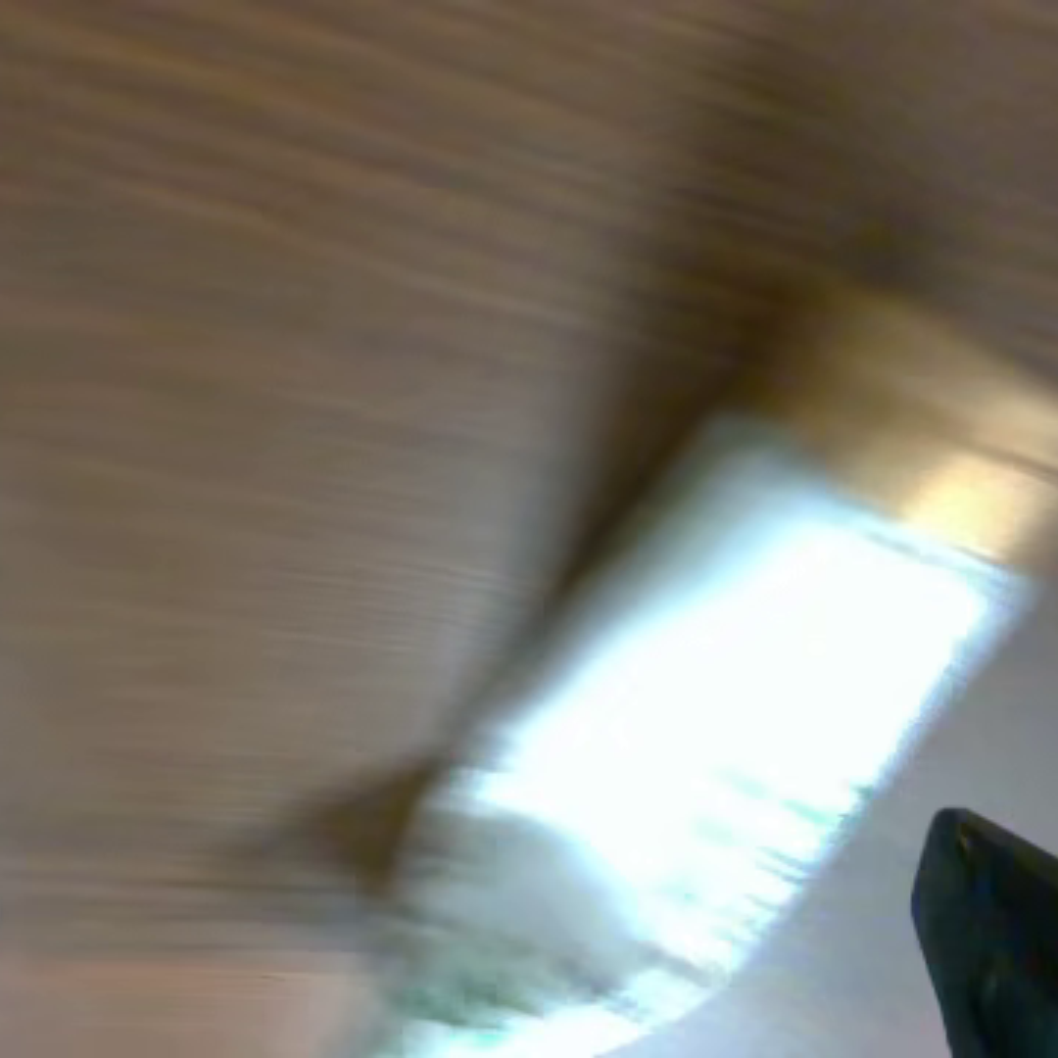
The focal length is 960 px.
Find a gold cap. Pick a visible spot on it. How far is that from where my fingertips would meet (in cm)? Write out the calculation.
Where the fingertips would meet: at (442, 869), depth ≈ 9.5 cm
Gold cap: at (941, 436), depth ≈ 14.1 cm
Ahead = object depth − fingertip depth = 14.1 − 9.5 = 4.6 cm
Right of the fingertips ≈ 7.4 cm
Down from the fingertips ≈ -4.8 cm
Total distance = √(ahead² + right² + down²) = √(4.6² + 7.4² + (-4.8)²) = 9.9 cm
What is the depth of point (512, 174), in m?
0.158
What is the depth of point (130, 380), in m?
0.165
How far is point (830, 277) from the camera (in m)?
0.175
